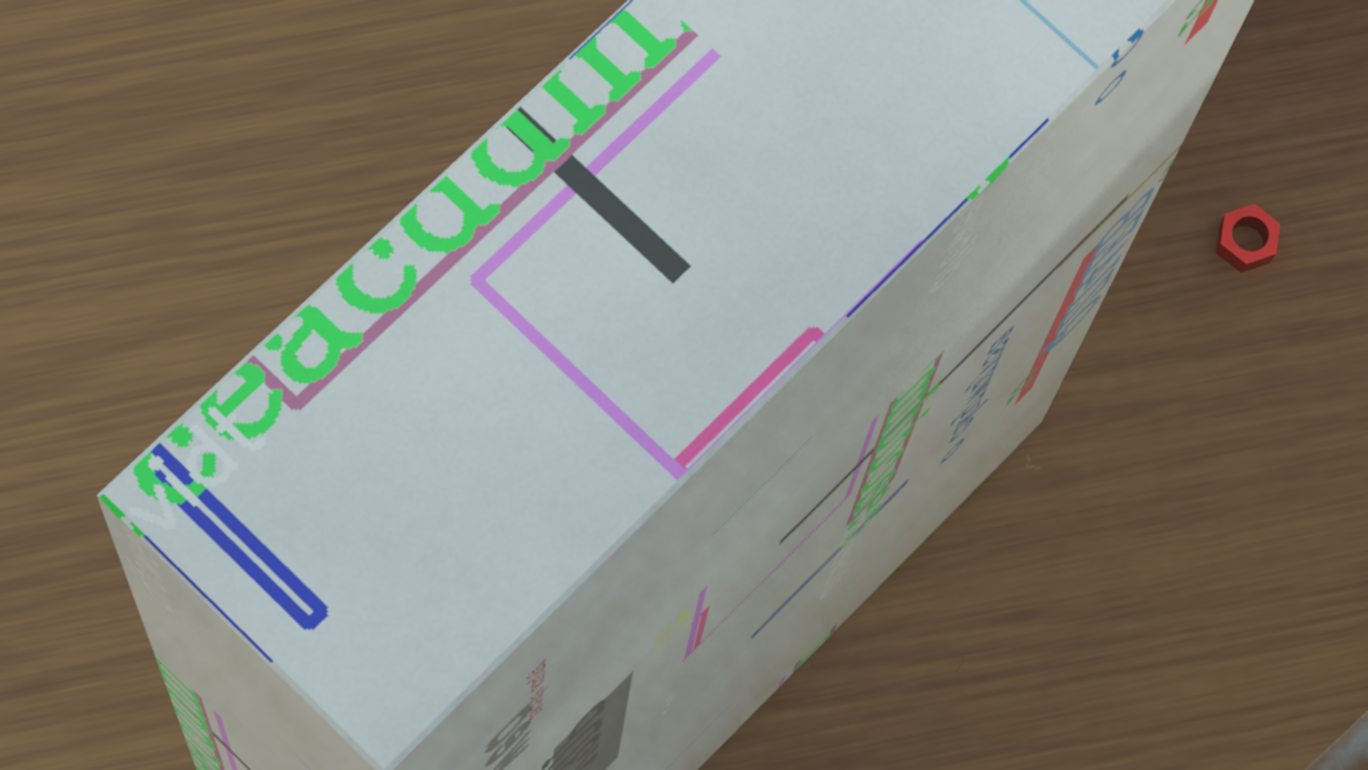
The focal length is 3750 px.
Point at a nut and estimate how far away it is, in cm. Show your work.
Position in the image: (1255, 222)
Opposite edges: (1243, 272), (1252, 204)
Span in pixels = √((1252 − 1243)² + (272 − 204)²) = 69 px
True span ≈ 1.6 cm
Distance from the camera = focal length × true span ÷ span in pixels = 3750 × 1.6 ÷ 69 = 87.0 cm
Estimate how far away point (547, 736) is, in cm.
60.5
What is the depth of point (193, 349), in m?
0.844
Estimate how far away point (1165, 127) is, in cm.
64.6
